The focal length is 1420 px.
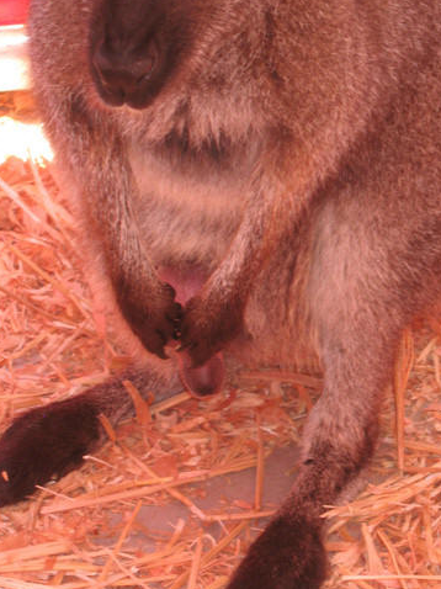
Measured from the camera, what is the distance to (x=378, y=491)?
306 cm

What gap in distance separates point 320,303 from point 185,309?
297 mm

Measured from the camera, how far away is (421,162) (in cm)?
292

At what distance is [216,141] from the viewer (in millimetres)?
2805

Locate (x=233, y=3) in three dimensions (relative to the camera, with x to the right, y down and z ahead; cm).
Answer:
(2, -52, 252)

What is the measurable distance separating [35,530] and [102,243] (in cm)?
62

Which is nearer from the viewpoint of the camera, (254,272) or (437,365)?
(254,272)

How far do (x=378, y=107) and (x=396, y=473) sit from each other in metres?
0.84

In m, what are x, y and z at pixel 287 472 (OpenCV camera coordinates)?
(0.15, 0.40, 3.22)

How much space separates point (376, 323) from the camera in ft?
9.68

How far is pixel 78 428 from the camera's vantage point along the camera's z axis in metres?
3.22

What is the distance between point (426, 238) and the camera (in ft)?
9.71

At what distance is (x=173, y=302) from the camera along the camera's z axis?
3.10m

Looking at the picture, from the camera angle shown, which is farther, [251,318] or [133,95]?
[251,318]

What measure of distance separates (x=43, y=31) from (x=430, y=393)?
1251mm

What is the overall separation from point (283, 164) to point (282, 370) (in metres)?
0.84

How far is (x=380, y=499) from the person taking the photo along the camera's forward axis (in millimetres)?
3029

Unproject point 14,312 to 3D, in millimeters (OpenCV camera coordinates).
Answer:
(-533, 46, 3672)

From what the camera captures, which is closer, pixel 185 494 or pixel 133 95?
pixel 133 95

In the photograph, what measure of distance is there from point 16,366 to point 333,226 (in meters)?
1.01

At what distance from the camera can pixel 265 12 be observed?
8.52 ft

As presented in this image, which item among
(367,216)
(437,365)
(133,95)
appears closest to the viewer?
(133,95)

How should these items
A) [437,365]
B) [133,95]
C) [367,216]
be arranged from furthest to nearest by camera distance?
[437,365] > [367,216] > [133,95]
